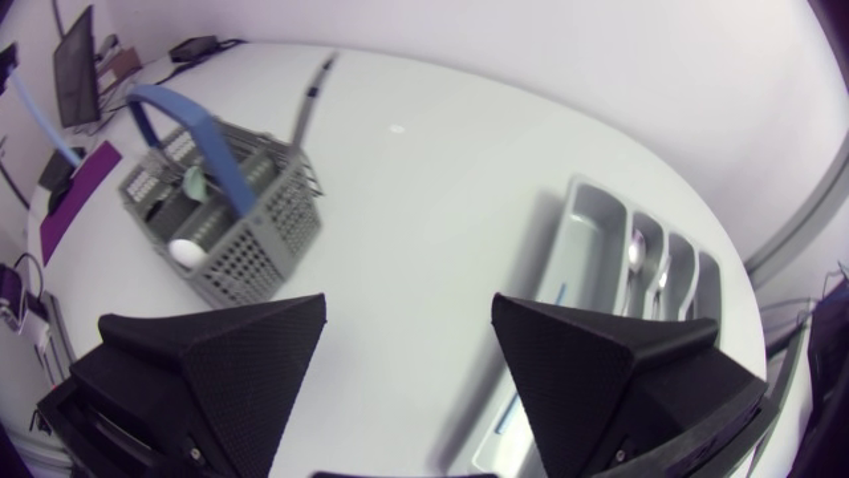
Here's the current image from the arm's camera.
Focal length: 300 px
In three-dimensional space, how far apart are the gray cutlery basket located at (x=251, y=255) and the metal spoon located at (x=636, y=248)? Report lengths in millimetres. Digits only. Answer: 428
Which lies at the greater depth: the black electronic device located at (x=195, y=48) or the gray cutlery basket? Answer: black electronic device
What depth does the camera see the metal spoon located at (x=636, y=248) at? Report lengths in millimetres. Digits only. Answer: 305
